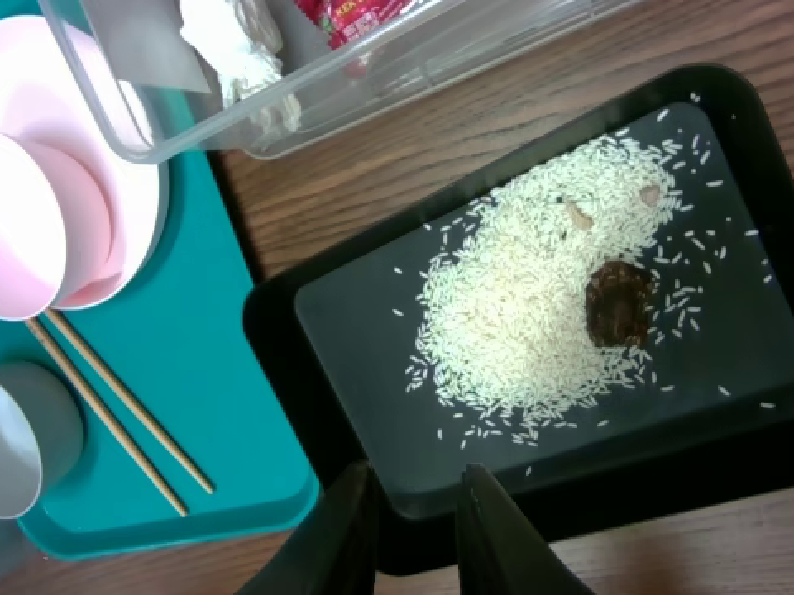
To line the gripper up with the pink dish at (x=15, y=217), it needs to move 11 inches left.
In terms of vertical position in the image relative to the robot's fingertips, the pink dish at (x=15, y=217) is further up.
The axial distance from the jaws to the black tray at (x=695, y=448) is 6 inches.
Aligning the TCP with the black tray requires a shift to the right.
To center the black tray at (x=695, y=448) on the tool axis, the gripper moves 6 inches right and 5 inches down.
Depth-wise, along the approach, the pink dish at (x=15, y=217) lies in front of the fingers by 11 inches.
